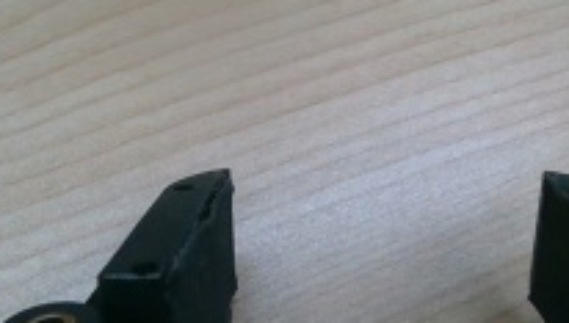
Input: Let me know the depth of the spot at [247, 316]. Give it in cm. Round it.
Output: 11 centimeters
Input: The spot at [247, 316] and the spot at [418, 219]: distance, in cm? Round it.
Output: 4 centimeters
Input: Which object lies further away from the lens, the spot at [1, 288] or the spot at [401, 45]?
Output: The spot at [401, 45]
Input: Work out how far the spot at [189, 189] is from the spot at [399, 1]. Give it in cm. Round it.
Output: 9 centimeters
